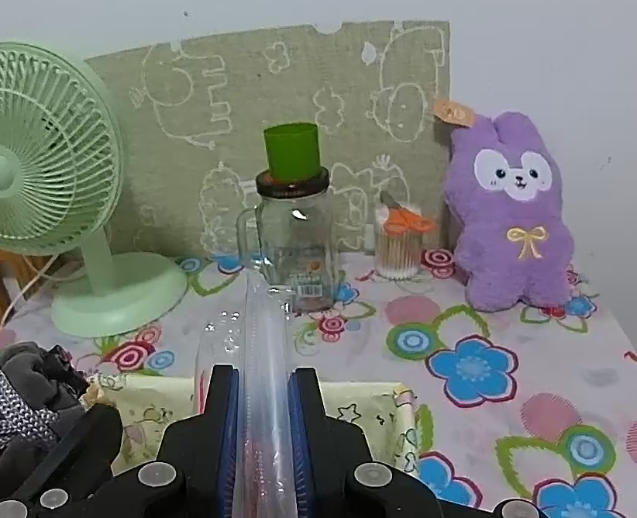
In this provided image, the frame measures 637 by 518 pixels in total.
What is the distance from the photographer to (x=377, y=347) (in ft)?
1.44

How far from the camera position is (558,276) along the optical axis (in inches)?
18.15

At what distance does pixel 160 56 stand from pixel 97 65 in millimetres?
89

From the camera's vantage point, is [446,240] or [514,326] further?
[446,240]

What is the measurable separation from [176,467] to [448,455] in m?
0.29

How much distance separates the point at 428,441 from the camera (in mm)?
335

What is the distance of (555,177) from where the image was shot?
1.574ft

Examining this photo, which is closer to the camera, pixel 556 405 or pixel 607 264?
pixel 556 405

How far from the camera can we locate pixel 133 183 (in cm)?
59.7

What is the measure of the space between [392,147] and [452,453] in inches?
14.39

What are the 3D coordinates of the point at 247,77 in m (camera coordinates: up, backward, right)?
(0.215, -0.531, -0.080)

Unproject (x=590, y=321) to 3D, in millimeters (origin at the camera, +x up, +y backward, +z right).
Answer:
(-64, -442, 289)

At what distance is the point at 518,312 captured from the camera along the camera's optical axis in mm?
470

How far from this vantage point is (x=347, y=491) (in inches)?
2.82

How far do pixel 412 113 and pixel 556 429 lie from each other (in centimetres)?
38.0

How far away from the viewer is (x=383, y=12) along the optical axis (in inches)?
19.28

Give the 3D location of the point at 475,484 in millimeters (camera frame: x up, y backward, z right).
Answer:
(-155, -295, 113)

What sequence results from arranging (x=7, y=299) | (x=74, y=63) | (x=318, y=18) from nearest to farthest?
(x=74, y=63) → (x=318, y=18) → (x=7, y=299)

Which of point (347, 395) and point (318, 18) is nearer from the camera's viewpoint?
point (347, 395)

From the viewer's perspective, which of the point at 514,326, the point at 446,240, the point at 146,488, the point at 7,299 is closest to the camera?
the point at 146,488

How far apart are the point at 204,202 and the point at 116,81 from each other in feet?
0.64

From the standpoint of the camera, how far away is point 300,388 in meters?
0.11

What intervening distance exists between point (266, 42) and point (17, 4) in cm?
34.9
